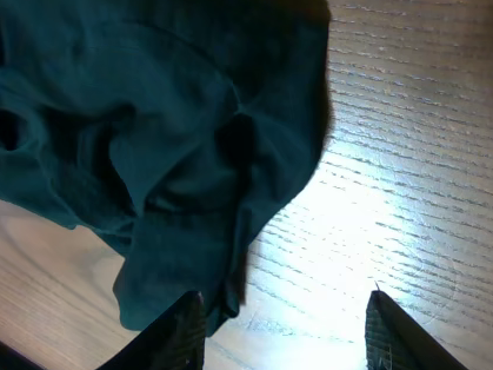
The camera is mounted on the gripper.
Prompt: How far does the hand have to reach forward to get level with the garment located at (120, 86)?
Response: Approx. 0.108 m.

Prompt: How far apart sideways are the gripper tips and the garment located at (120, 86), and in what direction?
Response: Left: 0.078 m.

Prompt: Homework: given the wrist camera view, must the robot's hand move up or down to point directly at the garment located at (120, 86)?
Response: Up.

